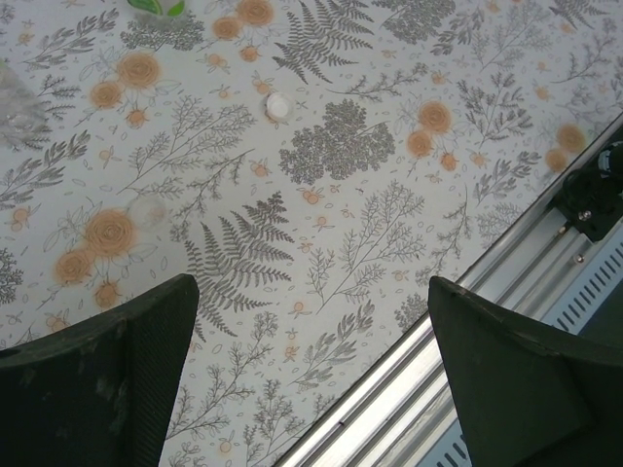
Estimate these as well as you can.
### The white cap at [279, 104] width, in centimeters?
Just about 2.8 centimeters.

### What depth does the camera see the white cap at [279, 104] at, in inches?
Roughly 16.0 inches.

